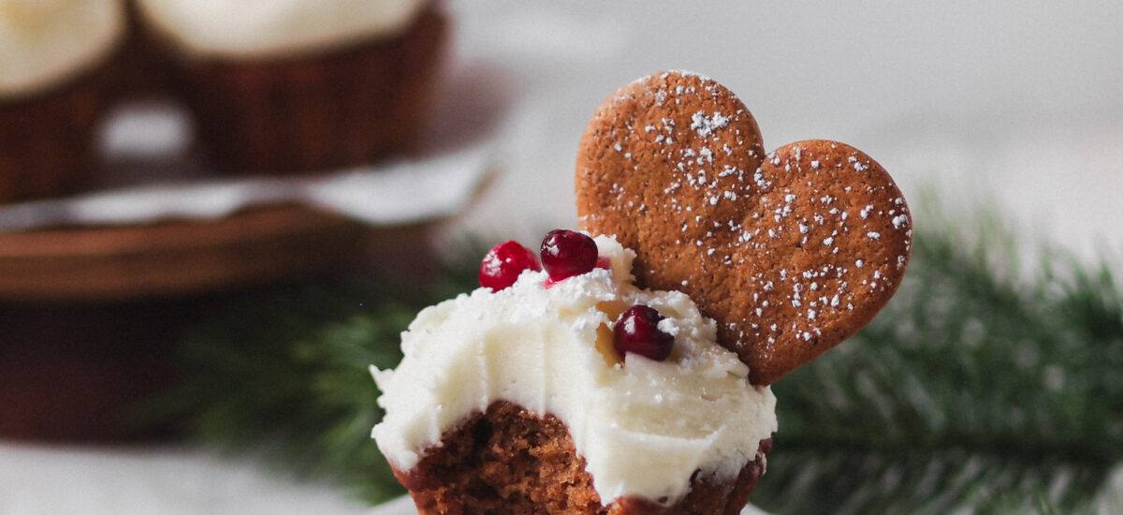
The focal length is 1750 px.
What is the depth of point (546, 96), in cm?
52.2
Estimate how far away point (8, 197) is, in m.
0.46
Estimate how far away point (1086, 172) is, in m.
0.65
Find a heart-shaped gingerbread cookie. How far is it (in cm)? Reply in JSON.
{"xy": [742, 218], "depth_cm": 26.9}
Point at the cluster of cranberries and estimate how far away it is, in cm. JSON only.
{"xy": [567, 266], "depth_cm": 26.8}
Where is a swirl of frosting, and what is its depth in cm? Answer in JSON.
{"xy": [580, 381], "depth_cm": 26.3}
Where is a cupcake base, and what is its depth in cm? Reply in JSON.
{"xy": [315, 102], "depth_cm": 48.8}
